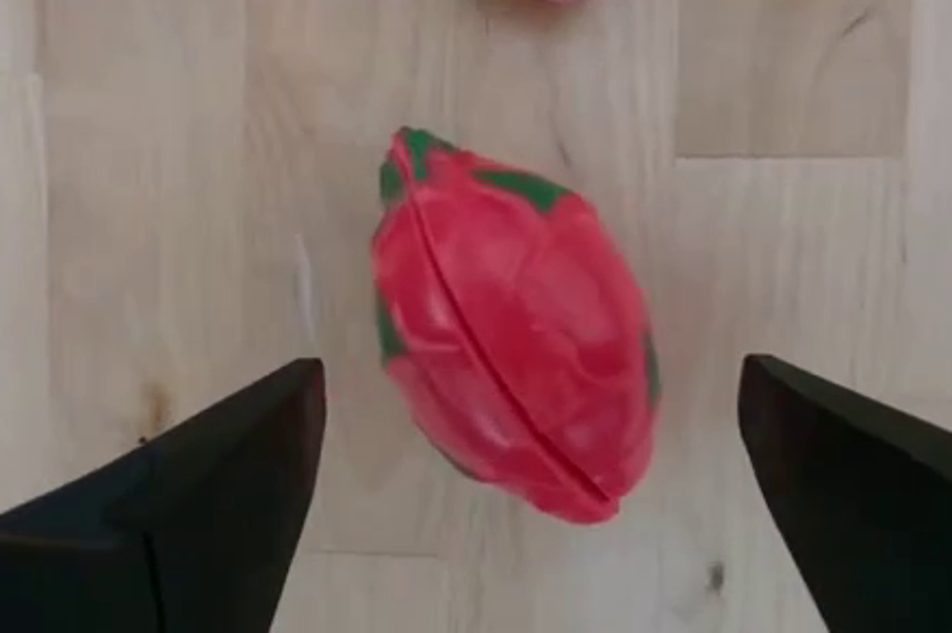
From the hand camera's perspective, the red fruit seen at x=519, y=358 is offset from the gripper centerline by 3mm up.
